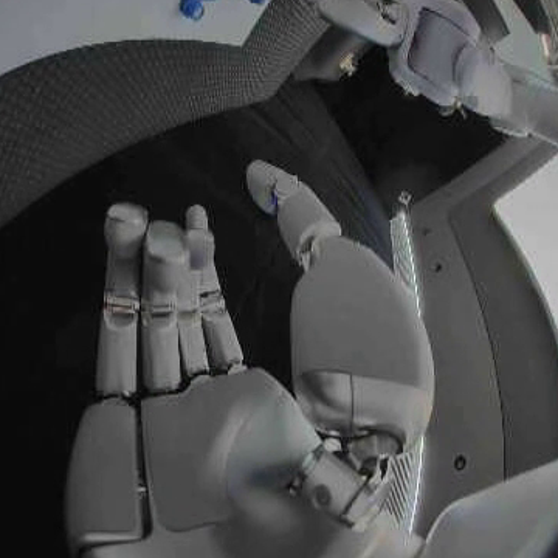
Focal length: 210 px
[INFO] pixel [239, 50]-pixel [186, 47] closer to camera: Pixel [186, 47]
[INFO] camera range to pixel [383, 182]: 257.8 cm
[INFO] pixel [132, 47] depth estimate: 11.4 cm
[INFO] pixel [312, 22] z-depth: 34.6 cm
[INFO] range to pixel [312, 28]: 37.6 cm
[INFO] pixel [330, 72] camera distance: 115.2 cm
